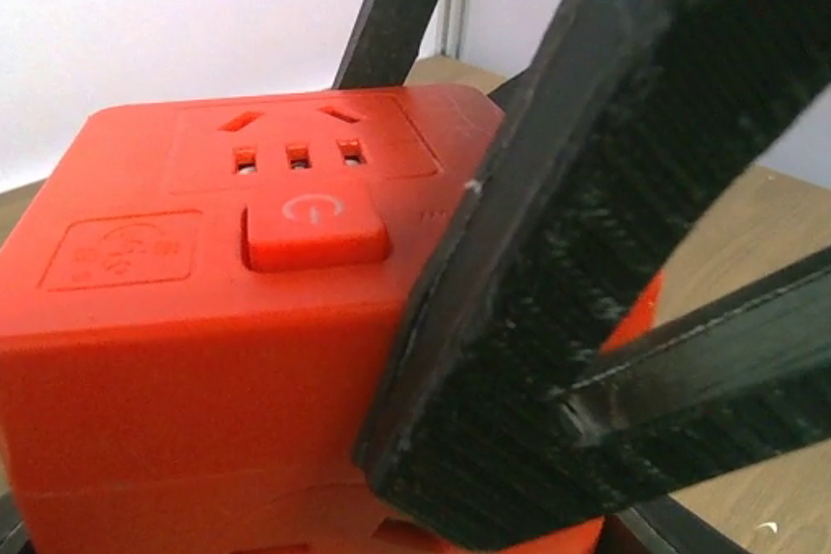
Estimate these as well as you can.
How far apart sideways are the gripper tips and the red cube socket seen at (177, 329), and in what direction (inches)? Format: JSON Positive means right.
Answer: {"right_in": -0.5}
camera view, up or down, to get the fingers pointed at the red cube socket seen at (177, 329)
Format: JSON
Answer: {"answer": "up"}
